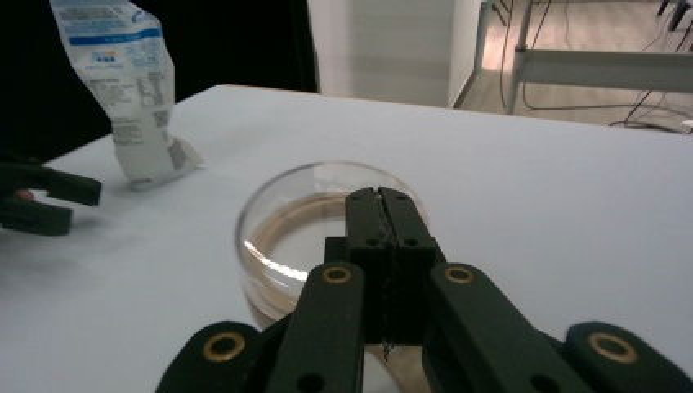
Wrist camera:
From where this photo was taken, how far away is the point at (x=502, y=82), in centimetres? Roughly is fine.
224
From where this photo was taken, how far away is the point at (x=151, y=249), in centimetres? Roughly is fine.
30
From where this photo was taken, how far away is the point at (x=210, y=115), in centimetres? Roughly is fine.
53
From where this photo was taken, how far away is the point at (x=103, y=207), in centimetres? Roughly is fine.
35
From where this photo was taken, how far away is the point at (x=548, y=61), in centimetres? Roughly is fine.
151
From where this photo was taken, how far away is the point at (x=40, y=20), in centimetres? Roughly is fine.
79
